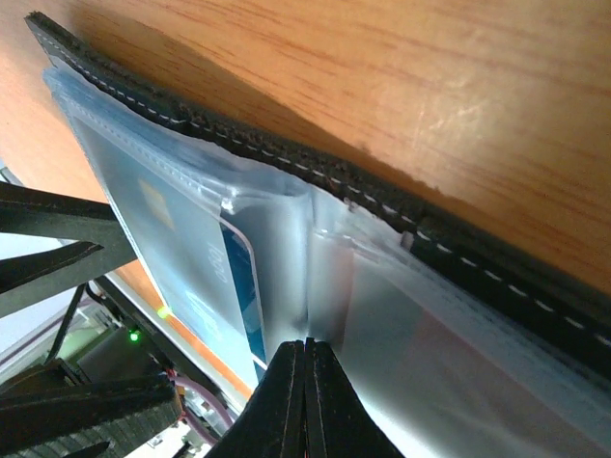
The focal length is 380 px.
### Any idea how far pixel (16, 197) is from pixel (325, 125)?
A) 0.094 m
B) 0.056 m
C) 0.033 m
A

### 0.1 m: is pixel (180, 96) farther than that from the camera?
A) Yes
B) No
B

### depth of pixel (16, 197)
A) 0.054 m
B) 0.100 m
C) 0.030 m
B

